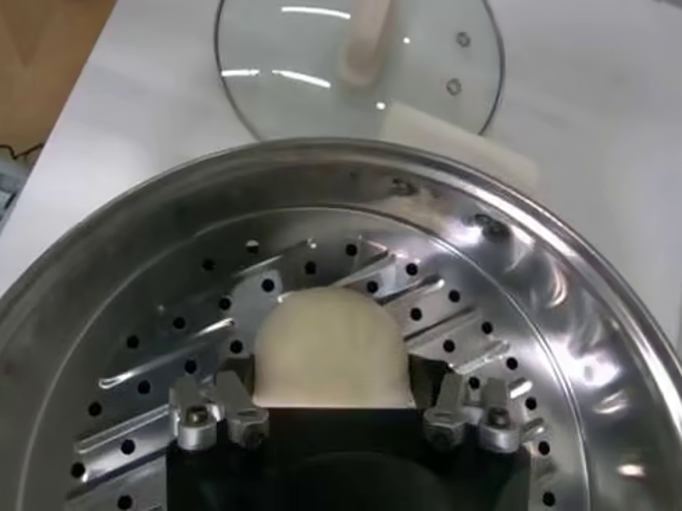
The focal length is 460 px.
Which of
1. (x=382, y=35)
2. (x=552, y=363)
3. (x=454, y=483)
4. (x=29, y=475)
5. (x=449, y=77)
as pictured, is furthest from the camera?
(x=449, y=77)

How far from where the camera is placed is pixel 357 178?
0.211m

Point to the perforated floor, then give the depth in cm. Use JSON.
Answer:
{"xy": [160, 382], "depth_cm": 22.8}

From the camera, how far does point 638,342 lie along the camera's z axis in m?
0.195

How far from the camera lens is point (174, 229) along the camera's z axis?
0.216m

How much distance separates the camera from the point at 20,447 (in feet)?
0.617

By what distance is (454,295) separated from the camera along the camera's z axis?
0.252m

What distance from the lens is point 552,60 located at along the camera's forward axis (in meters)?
0.483

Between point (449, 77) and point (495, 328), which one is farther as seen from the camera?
point (449, 77)

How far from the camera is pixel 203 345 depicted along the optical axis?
236 mm

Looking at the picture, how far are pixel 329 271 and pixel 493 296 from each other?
0.086 meters

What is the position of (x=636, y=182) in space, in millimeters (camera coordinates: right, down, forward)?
(288, -71, 468)

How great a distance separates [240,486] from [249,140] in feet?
1.114

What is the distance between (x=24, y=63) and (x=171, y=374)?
1330mm

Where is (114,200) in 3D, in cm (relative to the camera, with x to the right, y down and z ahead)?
(-9.0, -2.2, 17.6)

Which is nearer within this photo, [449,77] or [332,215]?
[332,215]

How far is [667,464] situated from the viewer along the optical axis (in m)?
0.192

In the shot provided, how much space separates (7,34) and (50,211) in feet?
3.819
